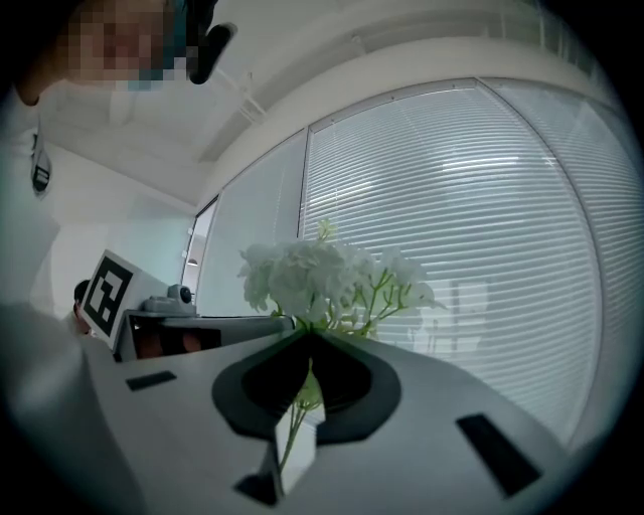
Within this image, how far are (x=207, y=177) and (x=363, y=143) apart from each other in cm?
260.3

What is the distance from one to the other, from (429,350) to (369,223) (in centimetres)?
41.4

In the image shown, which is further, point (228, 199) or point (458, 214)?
point (228, 199)

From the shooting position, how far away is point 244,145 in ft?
4.595

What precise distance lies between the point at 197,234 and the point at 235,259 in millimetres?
1555

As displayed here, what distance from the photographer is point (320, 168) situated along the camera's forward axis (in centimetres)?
68.4

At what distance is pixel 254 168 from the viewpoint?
107.5 centimetres

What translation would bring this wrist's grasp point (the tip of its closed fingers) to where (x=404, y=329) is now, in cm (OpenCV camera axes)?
(23.2, 14.8, 25.0)

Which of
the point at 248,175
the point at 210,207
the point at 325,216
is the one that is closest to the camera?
the point at 325,216

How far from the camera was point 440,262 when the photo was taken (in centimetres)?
35.0

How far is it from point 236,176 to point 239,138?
105.2 centimetres

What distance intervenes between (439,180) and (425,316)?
42.1 centimetres

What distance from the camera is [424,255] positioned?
37.7 cm

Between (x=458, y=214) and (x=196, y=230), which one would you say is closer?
(x=458, y=214)

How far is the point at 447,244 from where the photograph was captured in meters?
0.348

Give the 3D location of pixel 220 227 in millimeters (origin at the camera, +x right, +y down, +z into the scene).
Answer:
(-808, -221, 1098)

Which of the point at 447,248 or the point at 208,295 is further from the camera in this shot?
the point at 208,295

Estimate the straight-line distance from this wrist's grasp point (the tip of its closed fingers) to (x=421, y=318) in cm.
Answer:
37.7

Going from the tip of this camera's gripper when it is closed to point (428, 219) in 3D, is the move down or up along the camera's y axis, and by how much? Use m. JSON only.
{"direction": "up", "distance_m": 0.158}

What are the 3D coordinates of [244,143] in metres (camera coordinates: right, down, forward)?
(-0.893, -1.308, 1.432)

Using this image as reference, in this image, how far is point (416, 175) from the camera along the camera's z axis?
436mm

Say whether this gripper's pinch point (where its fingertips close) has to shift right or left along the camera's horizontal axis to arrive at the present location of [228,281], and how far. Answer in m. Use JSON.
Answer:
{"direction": "left", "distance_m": 0.554}

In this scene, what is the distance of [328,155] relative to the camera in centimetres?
68.1

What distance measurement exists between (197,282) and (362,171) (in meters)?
1.499

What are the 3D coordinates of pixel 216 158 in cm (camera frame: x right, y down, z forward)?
(-173.7, -162.3, 200.5)

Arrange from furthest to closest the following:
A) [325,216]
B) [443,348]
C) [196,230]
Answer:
[196,230] > [325,216] > [443,348]

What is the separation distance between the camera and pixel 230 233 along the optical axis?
0.973 meters
